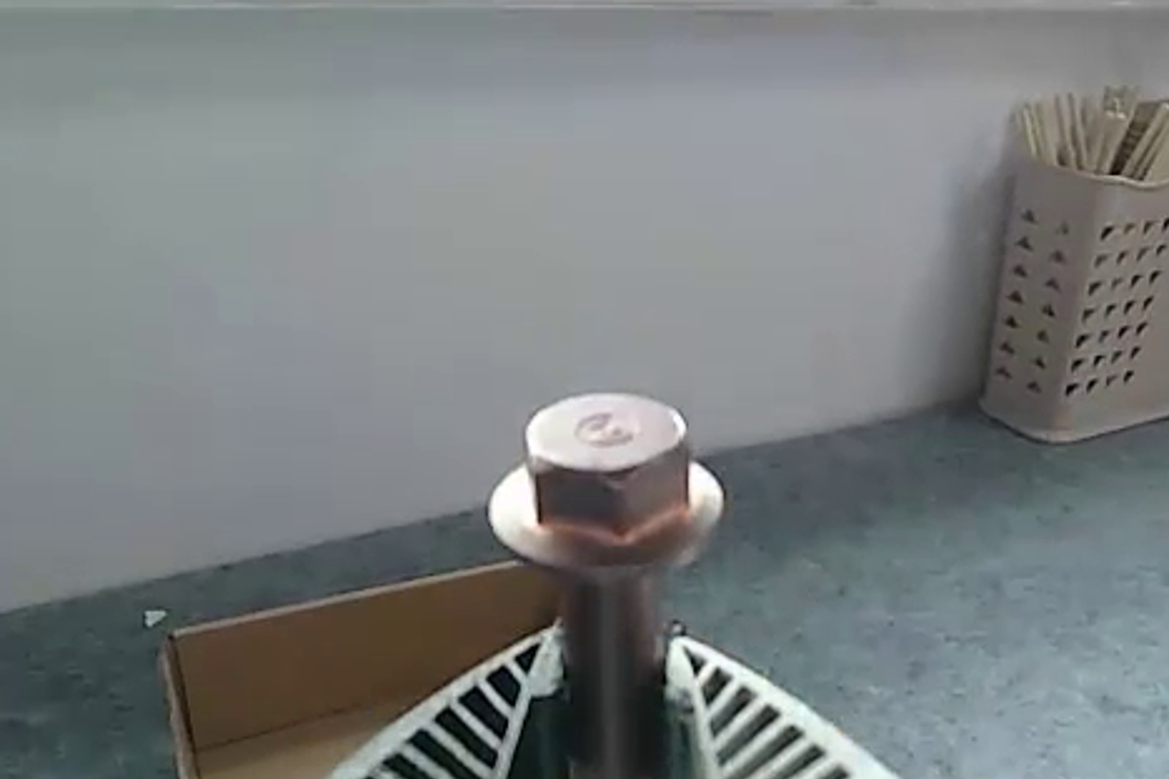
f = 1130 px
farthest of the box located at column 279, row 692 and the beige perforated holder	The beige perforated holder
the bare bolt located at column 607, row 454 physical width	0.015 meters
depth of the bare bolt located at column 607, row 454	0.098 meters
